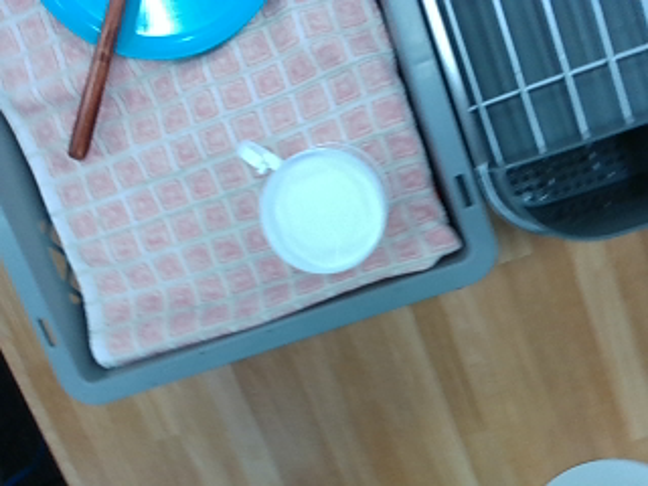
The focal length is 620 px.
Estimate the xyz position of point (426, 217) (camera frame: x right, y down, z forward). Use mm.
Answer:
(57, -15, 385)

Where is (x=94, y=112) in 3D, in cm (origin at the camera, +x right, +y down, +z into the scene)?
(-14.8, -8.0, 38.4)

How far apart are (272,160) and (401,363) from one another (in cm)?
22.5

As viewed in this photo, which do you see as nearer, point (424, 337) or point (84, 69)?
point (84, 69)

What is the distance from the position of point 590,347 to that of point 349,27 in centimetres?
32.0

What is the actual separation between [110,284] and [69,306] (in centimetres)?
3.0

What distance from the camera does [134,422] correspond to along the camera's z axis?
1.784ft

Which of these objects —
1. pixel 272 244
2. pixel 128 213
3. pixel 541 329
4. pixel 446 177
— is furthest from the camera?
pixel 541 329

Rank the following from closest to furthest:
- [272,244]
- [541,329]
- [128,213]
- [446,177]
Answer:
[272,244]
[446,177]
[128,213]
[541,329]

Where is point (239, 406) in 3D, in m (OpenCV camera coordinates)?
(-0.081, 0.141, 0.535)

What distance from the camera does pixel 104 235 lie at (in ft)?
1.364

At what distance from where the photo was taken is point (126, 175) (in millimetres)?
409

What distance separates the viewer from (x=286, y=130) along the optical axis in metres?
0.391

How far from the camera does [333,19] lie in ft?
1.245

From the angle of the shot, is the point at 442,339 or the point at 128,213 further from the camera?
the point at 442,339

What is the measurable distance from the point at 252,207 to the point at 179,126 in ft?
0.227

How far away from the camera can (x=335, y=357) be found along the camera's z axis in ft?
1.709

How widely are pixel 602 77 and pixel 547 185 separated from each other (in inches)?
3.26

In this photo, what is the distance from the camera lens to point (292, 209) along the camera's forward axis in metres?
0.327

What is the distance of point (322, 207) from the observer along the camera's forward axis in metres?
0.326

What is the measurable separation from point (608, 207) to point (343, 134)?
172 mm

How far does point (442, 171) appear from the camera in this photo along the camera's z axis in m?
0.372

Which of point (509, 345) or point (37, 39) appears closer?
point (37, 39)
